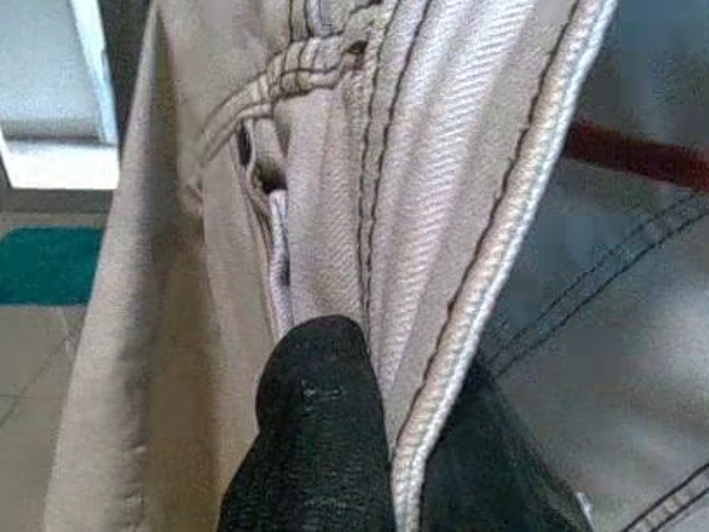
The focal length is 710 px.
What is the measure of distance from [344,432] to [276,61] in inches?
4.12

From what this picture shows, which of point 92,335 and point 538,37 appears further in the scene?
point 92,335

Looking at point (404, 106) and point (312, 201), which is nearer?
point (404, 106)

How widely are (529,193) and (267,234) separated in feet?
0.26

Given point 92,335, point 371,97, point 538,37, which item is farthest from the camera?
point 92,335

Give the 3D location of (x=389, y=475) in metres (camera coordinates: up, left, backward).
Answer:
(-0.019, -0.003, -0.062)

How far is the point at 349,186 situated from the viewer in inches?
4.07

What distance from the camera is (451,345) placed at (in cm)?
6.6

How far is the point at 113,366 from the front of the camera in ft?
0.99

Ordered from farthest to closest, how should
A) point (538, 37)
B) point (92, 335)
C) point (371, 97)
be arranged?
point (92, 335)
point (371, 97)
point (538, 37)

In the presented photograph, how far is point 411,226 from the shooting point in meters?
0.08

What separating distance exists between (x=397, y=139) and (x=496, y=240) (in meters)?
0.02

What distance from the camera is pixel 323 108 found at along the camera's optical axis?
0.384ft

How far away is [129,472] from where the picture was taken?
30.9 cm

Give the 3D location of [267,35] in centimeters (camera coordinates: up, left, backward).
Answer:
(4.9, 1.9, -15.4)

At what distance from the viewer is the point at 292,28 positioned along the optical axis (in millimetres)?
144

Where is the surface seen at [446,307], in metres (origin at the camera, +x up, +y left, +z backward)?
(-0.004, -0.009, -0.068)

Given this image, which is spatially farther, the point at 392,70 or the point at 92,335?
the point at 92,335

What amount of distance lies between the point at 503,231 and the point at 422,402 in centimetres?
1.7

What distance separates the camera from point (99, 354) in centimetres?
30.1

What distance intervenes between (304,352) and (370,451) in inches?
0.70

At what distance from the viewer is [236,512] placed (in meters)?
0.06

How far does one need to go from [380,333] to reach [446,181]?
0.058 ft
